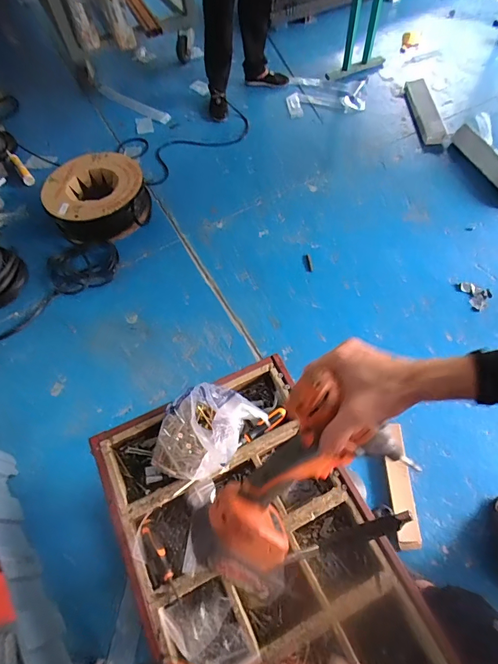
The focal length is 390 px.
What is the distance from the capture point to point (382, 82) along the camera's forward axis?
2.10 meters

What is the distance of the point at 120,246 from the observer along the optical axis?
1.70 metres

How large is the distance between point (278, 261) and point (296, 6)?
5.680 ft

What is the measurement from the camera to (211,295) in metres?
1.60

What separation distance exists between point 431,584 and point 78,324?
1.46 metres

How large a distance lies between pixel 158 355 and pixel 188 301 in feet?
0.84

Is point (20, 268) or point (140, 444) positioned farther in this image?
point (20, 268)

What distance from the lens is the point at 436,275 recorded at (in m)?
1.55

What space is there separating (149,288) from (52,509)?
0.86 m

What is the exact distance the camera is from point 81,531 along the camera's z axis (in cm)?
121.0

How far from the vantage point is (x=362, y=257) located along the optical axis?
1653mm

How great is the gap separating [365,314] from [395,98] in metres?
1.30

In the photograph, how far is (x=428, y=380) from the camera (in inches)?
14.27

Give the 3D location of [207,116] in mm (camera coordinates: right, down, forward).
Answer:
(-226, -1189, 2129)

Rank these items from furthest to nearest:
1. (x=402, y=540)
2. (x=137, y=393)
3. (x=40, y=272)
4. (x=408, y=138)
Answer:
(x=408, y=138)
(x=40, y=272)
(x=137, y=393)
(x=402, y=540)

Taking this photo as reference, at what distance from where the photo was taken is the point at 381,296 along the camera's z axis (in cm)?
153.4

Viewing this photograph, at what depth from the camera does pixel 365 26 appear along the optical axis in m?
2.26

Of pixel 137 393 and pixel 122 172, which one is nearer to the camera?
pixel 137 393

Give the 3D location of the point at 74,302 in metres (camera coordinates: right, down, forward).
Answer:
(-0.723, -0.121, 1.597)

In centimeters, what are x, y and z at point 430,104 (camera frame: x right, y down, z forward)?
(93.4, -117.1, 198.3)

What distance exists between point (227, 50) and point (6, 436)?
2241mm

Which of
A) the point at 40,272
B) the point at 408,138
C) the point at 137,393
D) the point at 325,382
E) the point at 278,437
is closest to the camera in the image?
the point at 325,382

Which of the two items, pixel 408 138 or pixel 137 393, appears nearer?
pixel 137 393
